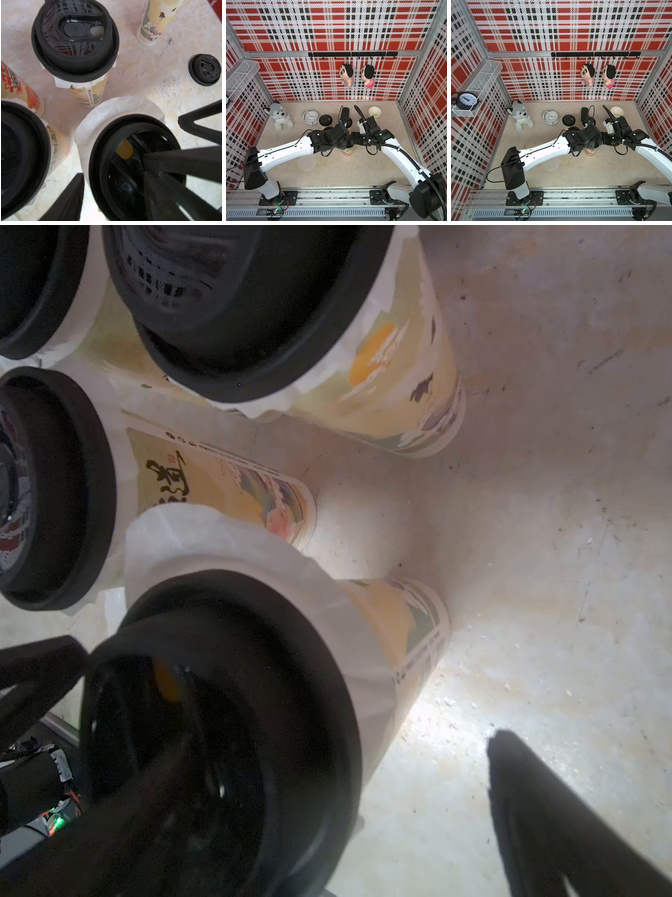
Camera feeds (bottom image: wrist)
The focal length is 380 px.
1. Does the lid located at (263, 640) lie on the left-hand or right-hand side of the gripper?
left
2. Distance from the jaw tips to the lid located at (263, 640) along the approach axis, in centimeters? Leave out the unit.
1.0
